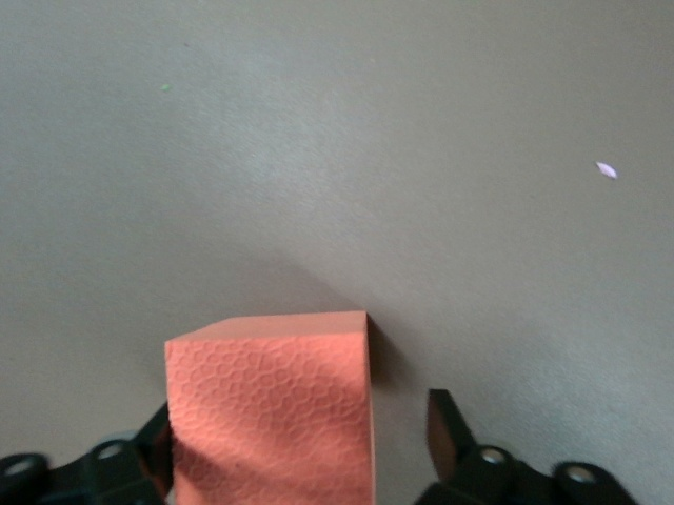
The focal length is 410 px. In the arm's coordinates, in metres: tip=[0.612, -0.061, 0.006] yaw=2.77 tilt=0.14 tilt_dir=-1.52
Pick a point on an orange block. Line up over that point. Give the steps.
Orange block: at (270, 407)
Going straight down, the gripper lands at: (314, 411)
Offset right in the picture ≈ -0.007 m
Offset up in the picture ≈ 0.018 m
Picture right, in the arm's axes = (cos(yaw), sin(yaw)) = (cos(2.77), sin(2.77)) = (-0.932, 0.363)
Picture up, in the arm's axes = (-sin(yaw), cos(yaw)) = (-0.363, -0.932)
Move = offset right × picture right + offset up × picture up = -0.007 × (-0.932, 0.363) + 0.018 × (-0.363, -0.932) = (0.000, -0.019) m
New position = tip + move = (0.612, -0.061) + (0.000, -0.019) = (0.612, -0.080) m
Distance to move = √(0.000² + (-0.019)²) = 0.019 m
Lined up before moving (within 0.02 m)? 0.019 < 0.02, so yes
